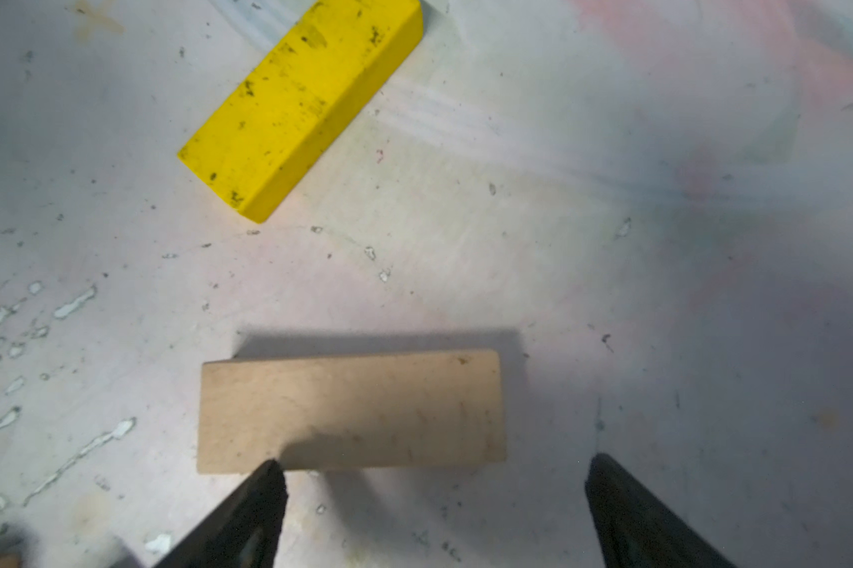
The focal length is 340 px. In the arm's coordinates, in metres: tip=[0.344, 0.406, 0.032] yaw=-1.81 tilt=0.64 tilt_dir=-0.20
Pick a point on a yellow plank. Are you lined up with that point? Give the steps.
Yellow plank: pixel (408, 408)
Where the gripper would land if lowered vertically: (428, 468)
Error right in the image ≈ -0.006 m
Error up in the image ≈ 0.015 m
Image right, in the arm's axes = (cos(yaw), sin(yaw)) = (cos(-1.81), sin(-1.81)) = (-0.237, -0.972)
Image up, in the arm's axes = (-sin(yaw), cos(yaw)) = (0.972, -0.237)
Move = error right * image right + error up * image up = -0.006 * (-0.237, -0.972) + 0.015 * (0.972, -0.237) = (0.016, 0.002) m
Target = tip + move = (0.344, 0.406) + (0.016, 0.002) = (0.360, 0.408) m
Distance to move = sqrt(0.016^2 + 0.002^2) = 0.016 m
Lined up (within 0.02 m)? 0.016 < 0.02, so yes
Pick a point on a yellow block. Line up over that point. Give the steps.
Yellow block: pixel (298, 100)
Where the gripper would land if lowered vertically: (428, 468)
Error right in the image ≈ -0.045 m
Error up in the image ≈ 0.107 m
Image right, in the arm's axes = (cos(yaw), sin(yaw)) = (cos(-1.81), sin(-1.81)) = (-0.237, -0.972)
Image up, in the arm's axes = (-sin(yaw), cos(yaw)) = (0.972, -0.237)
Move = error right * image right + error up * image up = -0.045 * (-0.237, -0.972) + 0.107 * (0.972, -0.237) = (0.115, 0.018) m
Target = tip + move = (0.344, 0.406) + (0.115, 0.018) = (0.459, 0.424) m
Distance to move = sqrt(0.115^2 + 0.018^2) = 0.116 m
Lined up to begin with (within 0.02 m)? 0.116 >= 0.02, so no
